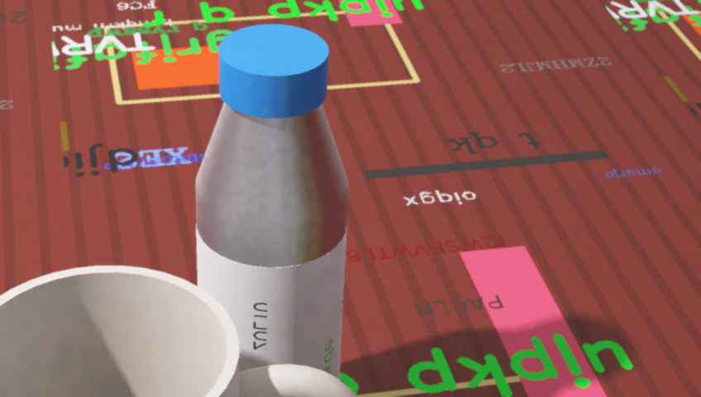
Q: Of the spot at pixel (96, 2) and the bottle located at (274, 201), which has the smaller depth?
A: the bottle located at (274, 201)
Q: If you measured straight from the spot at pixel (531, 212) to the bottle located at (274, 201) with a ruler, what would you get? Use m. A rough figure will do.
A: around 0.21 m
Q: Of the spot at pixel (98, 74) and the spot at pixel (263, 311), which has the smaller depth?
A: the spot at pixel (263, 311)
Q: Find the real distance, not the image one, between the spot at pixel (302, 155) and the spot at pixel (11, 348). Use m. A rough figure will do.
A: around 0.09 m
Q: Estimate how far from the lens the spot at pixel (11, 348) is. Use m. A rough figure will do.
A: around 0.38 m
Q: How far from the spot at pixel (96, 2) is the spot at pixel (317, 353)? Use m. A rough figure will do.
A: around 0.35 m
